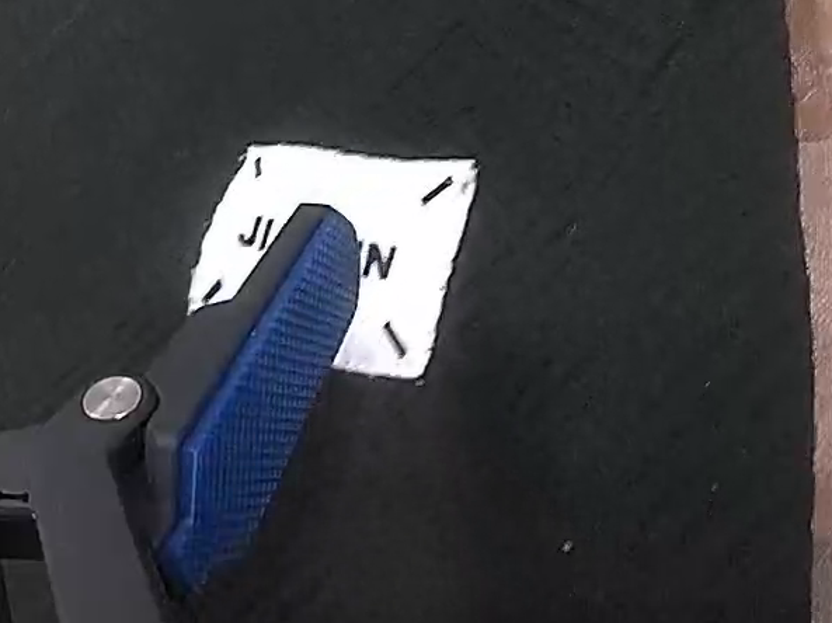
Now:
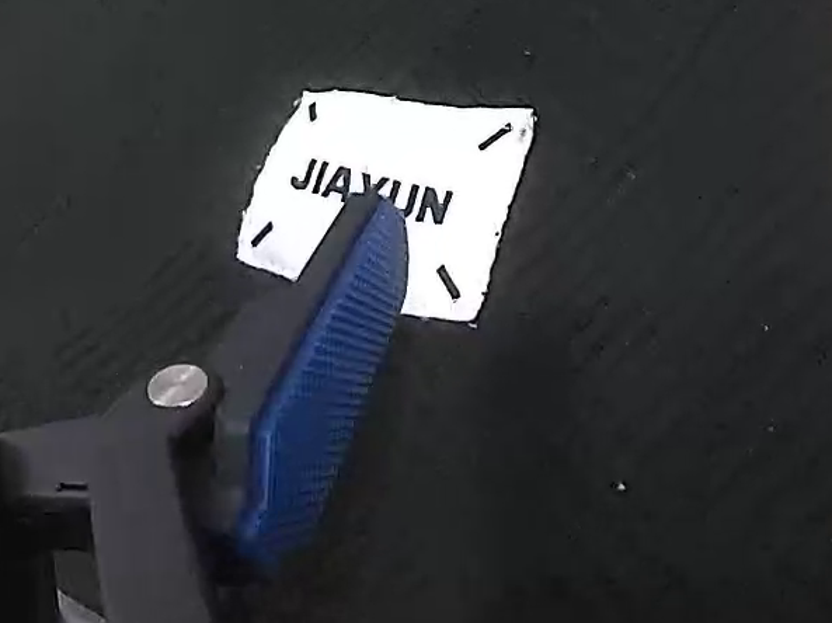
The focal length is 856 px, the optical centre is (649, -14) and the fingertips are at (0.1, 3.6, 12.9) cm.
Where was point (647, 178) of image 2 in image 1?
[589, 231]
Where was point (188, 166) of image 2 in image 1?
[141, 214]
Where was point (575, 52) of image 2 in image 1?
[516, 103]
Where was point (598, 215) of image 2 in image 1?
[541, 269]
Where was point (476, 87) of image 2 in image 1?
[418, 139]
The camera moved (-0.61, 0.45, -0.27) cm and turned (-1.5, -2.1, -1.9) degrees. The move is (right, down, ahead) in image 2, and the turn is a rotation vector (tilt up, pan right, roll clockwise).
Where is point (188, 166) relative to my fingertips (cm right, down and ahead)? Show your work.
In image 1: (141, 214)
Lens distortion: too large to triangulate
Depth by eye ≈ 17.6 cm
Right of the camera ≈ -10.8 cm
Down from the camera ≈ 4.2 cm
Offset = (right, down, depth) - fingertips = (-10.8, 4.2, 17.6) - (0.1, 3.6, 12.9) = (-10.9, 0.6, 4.7) cm
Between the fingers? no
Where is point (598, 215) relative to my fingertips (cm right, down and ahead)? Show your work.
In image 1: (541, 269)
Lens distortion: too large to triangulate
Depth by eye ≈ 14.2 cm
Right of the camera = (x - centre x) * depth / focal length = (598 - 649) * 14.2 / 856 = -0.8 cm
Down from the camera = (y - centre y) * depth / focal length = (215 - (-14)) * 14.2 / 856 = 3.8 cm
Offset = (right, down, depth) - fingertips = (-0.8, 3.8, 14.2) - (0.1, 3.6, 12.9) = (-0.9, 0.2, 1.3) cm
Between the fingers? maybe
